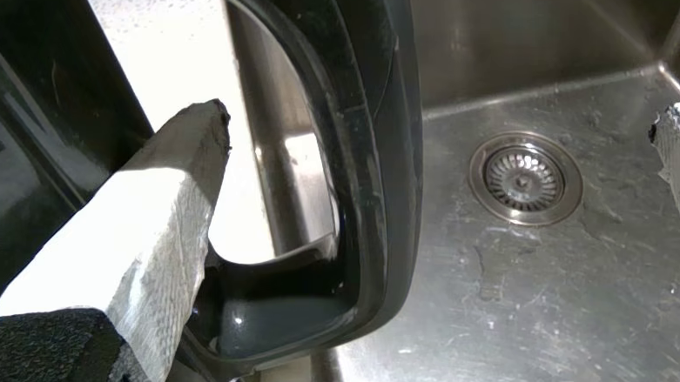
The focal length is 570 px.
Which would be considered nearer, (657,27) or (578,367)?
(578,367)

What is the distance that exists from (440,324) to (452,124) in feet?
0.74

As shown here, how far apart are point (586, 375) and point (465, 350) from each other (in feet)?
0.33

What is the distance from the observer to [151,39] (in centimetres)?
37.6

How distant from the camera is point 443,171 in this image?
584mm

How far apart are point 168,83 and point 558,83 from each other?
0.46m

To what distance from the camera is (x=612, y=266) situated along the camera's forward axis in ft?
1.69

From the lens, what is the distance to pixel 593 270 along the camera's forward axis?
1.690ft

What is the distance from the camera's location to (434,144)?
0.60 metres

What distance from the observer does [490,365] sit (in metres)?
0.47

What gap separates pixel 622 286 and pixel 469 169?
18.5 centimetres

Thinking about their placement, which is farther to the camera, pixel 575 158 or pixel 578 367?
pixel 575 158

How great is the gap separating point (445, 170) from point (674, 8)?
0.31m

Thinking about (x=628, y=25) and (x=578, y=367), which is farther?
(x=628, y=25)

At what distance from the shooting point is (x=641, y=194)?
1.831ft

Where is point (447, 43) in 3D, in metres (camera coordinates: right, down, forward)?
(0.106, -0.146, 0.546)

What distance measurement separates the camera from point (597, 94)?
634 millimetres

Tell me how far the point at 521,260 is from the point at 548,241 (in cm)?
3.6

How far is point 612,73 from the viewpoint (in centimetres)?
64.0

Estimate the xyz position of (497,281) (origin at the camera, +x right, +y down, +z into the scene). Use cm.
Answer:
(14.5, 8.3, 51.5)

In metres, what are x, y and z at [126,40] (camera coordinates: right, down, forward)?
(-0.137, -0.098, 0.376)
